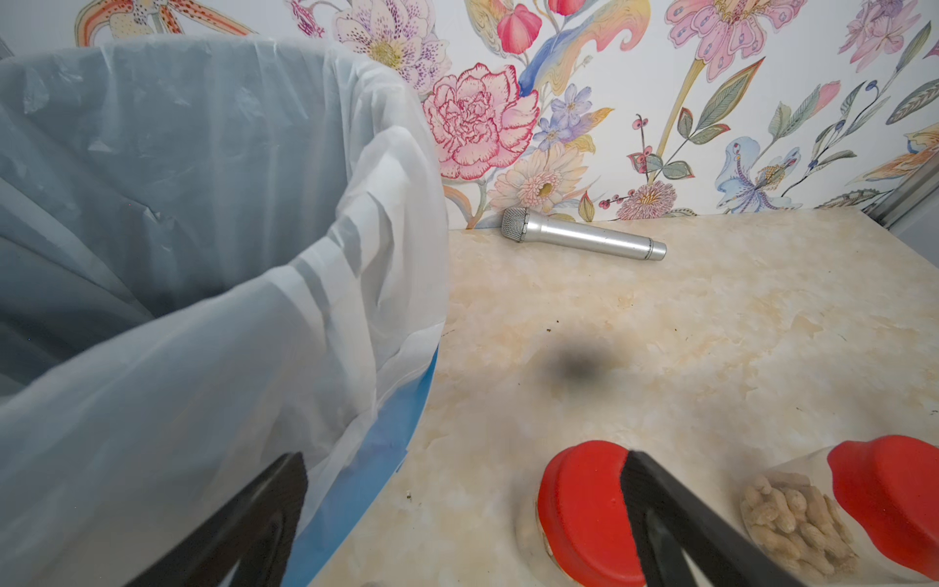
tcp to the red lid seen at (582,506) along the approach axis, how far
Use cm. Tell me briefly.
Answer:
About 5 cm, forward only.
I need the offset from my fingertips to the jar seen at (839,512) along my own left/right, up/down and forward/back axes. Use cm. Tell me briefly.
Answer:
It's 24 cm to the right, 13 cm down and 6 cm forward.
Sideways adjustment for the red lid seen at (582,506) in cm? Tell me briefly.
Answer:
Estimate: 6 cm to the right.
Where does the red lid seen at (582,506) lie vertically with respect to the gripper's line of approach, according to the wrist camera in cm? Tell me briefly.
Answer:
Estimate: 10 cm down.
